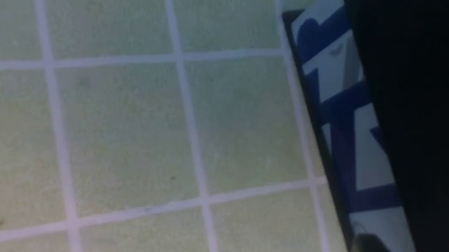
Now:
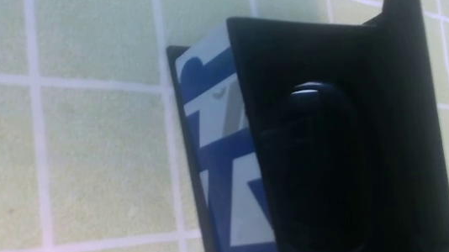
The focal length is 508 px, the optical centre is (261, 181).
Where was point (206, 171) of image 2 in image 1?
[328, 124]
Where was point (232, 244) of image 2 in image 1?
[358, 188]
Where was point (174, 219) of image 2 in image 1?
[304, 168]
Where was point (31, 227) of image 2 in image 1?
[190, 181]
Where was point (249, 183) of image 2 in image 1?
[370, 131]
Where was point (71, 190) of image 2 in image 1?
[217, 148]
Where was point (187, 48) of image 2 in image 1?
[301, 11]
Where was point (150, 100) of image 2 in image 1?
[273, 62]
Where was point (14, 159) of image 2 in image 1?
[171, 125]
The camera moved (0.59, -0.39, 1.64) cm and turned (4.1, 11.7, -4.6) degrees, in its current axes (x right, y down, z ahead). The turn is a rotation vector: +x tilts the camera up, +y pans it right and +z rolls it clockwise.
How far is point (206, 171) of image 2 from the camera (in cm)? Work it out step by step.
In image 1: (328, 124)
Lens distortion: small
With the camera's turn undone = (328, 124) rotated by (-4.1, -11.7, 4.6) degrees = (227, 162)
Disparity in x = 227 - 206 = 21 px
Pixels from centre = 227 - 261 = -34 px
Depth = (focal length · move right - pixels from centre · move ahead) / disparity = (508 · 0.59 - (-34) · 1.64) / 21 = (299.72 - (-55.76)) / 21 = 355.48 / 21 = 16.9 cm
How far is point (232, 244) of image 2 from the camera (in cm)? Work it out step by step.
In image 1: (358, 188)
Lens distortion: small
With the camera's turn undone = (358, 188) rotated by (-4.1, -11.7, 4.6) degrees = (251, 228)
Disparity in x = 251 - 232 = 19 px
Pixels from centre = 251 - 261 = -10 px
Depth = (focal length · move right - pixels from centre · move ahead) / disparity = (508 · 0.59 - (-10) · 1.64) / 19 = (299.72 - (-16.4)) / 19 = 316.12 / 19 = 16.6 cm
